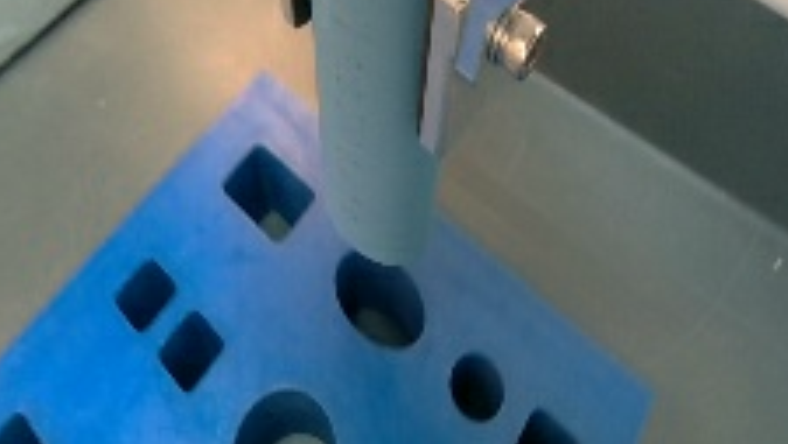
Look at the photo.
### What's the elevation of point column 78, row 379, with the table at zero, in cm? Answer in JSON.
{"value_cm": 4.9}

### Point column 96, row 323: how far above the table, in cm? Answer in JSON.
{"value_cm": 4.9}

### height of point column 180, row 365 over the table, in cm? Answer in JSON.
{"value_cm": 3.0}

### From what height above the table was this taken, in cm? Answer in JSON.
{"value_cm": 27.4}

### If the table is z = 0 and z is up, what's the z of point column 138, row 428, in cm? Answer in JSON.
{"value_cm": 4.9}

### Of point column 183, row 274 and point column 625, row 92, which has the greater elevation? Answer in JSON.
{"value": "point column 183, row 274"}

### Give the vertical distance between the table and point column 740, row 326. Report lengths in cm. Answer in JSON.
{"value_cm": 0.0}

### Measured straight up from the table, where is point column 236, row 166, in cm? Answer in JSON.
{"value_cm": 4.9}

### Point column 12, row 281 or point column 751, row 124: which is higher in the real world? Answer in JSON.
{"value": "point column 751, row 124"}

